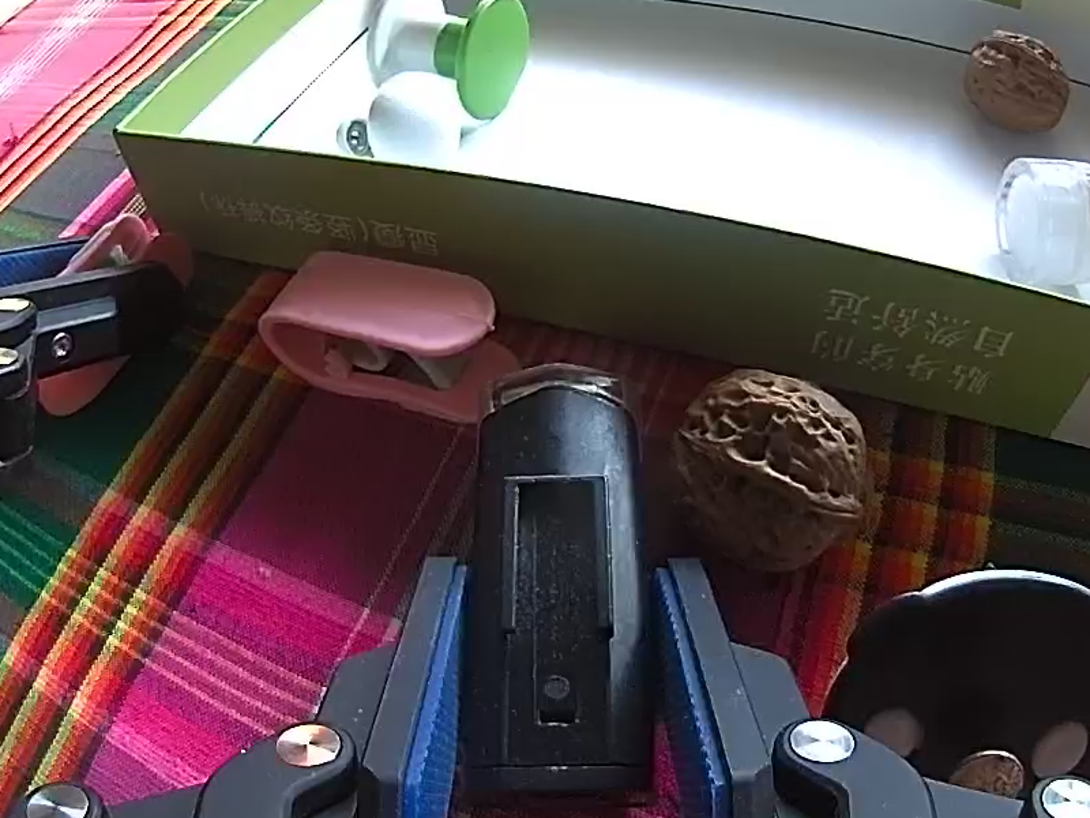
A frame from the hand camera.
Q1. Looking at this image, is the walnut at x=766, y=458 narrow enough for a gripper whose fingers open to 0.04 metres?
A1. Yes

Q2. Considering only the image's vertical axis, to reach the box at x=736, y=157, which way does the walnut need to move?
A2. Up

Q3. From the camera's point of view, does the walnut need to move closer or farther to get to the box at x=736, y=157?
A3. Farther

